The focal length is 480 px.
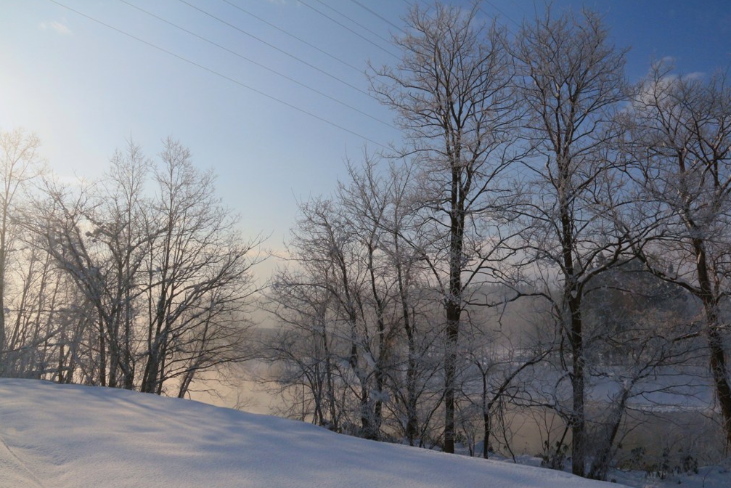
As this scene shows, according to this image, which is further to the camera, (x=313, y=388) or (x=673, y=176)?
(x=313, y=388)

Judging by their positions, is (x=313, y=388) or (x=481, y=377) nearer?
(x=481, y=377)

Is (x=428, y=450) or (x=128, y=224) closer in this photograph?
(x=428, y=450)

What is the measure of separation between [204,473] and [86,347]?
1343 centimetres

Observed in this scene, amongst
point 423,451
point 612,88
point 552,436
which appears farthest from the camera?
point 552,436

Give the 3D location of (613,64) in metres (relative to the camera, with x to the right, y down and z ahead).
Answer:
(5.86, -4.24, 11.35)

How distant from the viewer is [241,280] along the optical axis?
15406 millimetres

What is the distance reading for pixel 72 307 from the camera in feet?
44.7

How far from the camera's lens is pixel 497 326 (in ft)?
36.5

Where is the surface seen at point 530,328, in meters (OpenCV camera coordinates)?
(3.87, 1.99, 11.32)

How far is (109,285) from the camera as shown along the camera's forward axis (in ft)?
45.3

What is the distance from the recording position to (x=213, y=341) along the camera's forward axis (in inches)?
677

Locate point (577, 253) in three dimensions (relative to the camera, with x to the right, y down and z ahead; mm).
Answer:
(4602, 214, 10457)

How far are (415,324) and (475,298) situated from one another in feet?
5.15

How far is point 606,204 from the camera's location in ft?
32.9

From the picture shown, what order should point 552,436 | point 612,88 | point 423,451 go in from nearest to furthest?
point 423,451 < point 612,88 < point 552,436

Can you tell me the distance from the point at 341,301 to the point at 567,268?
18.3 ft

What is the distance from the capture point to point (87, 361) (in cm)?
1503

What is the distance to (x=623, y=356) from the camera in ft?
33.7

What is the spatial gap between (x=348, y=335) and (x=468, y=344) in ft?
9.50

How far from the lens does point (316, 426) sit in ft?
15.7

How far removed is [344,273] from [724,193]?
883cm

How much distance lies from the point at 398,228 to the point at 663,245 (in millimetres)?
5812
